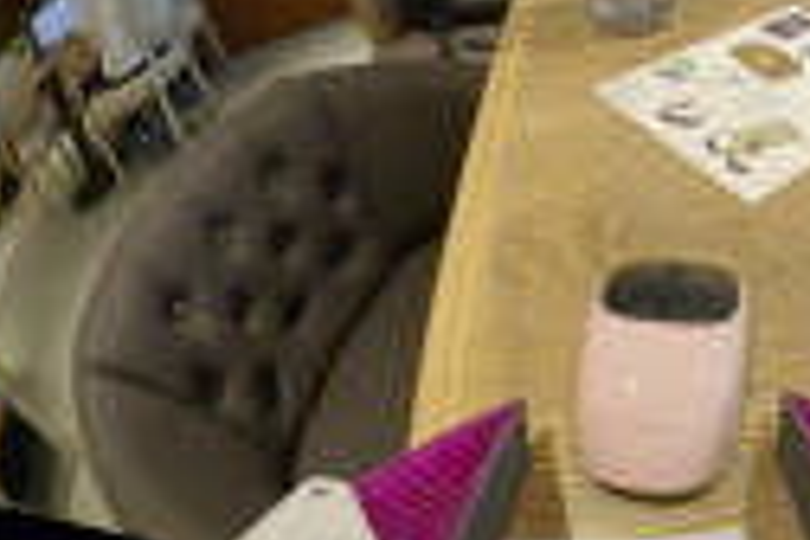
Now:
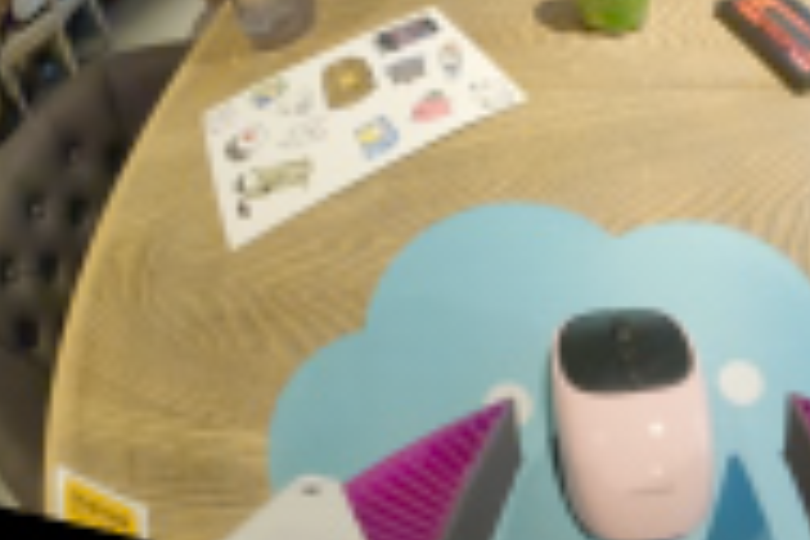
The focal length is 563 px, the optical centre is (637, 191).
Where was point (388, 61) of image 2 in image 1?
[796, 45]
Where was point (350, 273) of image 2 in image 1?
out of view
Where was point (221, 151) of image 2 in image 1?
[655, 118]
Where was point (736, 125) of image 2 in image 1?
out of view
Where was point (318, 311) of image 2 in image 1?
out of view
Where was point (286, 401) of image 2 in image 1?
out of view
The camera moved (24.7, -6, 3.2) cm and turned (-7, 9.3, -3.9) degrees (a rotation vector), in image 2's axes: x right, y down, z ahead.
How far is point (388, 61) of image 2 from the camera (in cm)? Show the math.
Match in image 1: (796, 45)
Lens distortion: too large to triangulate
Depth ≈ 38.0 cm
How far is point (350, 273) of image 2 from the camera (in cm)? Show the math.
Match in image 1: out of view, so can't triangulate
Depth ≈ 26.4 cm
